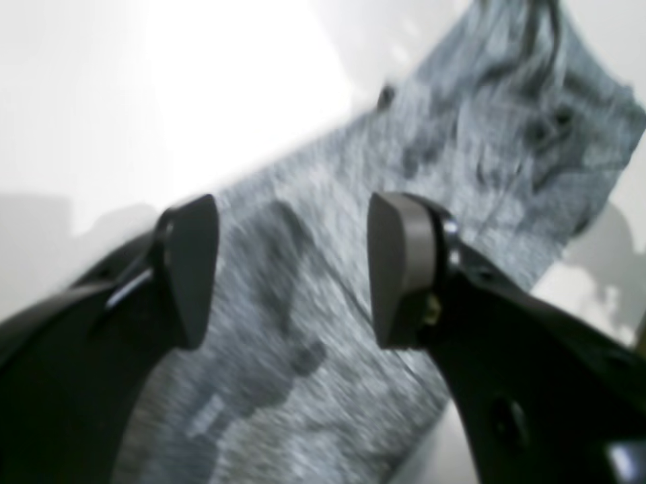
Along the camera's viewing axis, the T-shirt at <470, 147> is 9.3 inches out.
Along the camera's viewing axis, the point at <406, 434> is 7.9 inches out.
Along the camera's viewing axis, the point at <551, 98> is 10.7 inches out.
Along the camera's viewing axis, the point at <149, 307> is 3.2 inches out.
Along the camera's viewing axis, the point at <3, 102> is 5.9 inches out.
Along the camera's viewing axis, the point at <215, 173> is 7.1 inches out.
